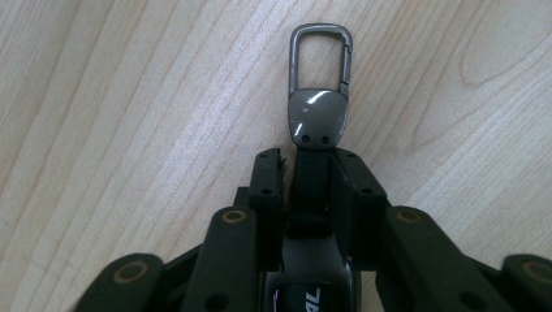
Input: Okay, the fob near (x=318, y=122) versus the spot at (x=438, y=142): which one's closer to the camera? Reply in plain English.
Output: Between the fob near (x=318, y=122) and the spot at (x=438, y=142), the one more in the foreground is the fob near (x=318, y=122).
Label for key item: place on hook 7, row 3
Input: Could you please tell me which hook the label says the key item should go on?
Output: Hook 7
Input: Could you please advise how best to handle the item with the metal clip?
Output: Please grip it gently by its dark strap or body, so that its shiny surfaces aren't scratched.
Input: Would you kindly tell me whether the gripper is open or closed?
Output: The gripper's fingers are mostly closed, with the dark strap between them.
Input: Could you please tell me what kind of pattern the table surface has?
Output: Light wood grain
